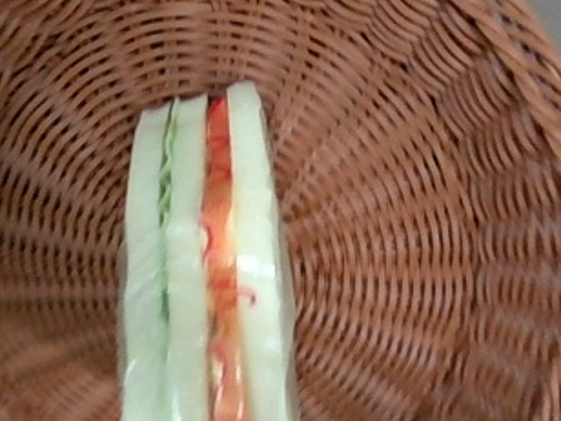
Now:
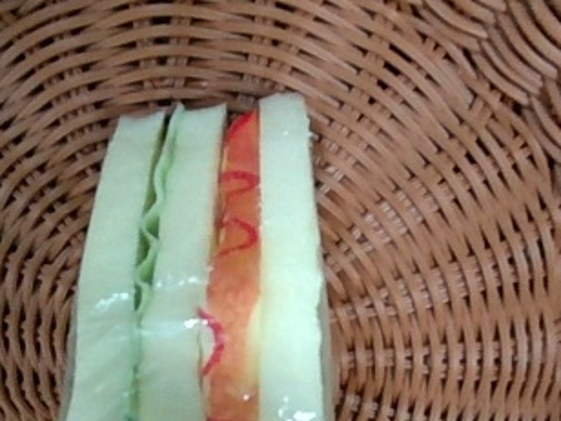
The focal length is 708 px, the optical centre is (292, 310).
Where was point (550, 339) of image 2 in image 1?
[454, 222]
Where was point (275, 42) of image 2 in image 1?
[234, 47]
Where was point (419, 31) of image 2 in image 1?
[328, 25]
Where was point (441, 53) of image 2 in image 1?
[346, 37]
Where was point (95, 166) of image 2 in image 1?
[127, 148]
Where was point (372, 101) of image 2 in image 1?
[304, 76]
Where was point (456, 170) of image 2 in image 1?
[367, 114]
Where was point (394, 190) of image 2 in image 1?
[328, 134]
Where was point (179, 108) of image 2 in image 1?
[177, 101]
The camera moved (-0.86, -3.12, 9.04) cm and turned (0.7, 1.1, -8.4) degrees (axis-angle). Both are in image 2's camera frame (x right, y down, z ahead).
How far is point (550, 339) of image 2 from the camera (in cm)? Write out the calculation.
Match in image 1: (454, 222)
Lens distortion: small
Corrected for the turn = (454, 222) rotated by (-0.7, -1.1, 8.4) degrees = (450, 255)
Disparity in x = 450 - 550 = -100 px
Pixels from centre = 450 - 292 = 158 px
Depth = (focal length × move right - pixels from centre × move ahead) / disparity = (708 × (-0.86) - 158 × 9.04) / (-100) = (-608.88 - 1428.32) / (-100) = -2037.2 / (-100) = 20.4 cm
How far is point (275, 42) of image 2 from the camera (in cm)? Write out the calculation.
Match in image 1: (234, 47)
Lens distortion: small
Corrected for the turn = (234, 47) rotated by (-0.7, -1.1, 8.4) degrees = (259, 50)
Disparity in x = 259 - 275 = -16 px
Pixels from centre = 259 - 292 = -33 px
Depth = (focal length × move right - pixels from centre × move ahead) / disparity = (708 × (-0.86) - (-33) × 9.04) / (-16) = (-608.88 - (-298.32)) / (-16) = -310.56 / (-16) = 19.4 cm
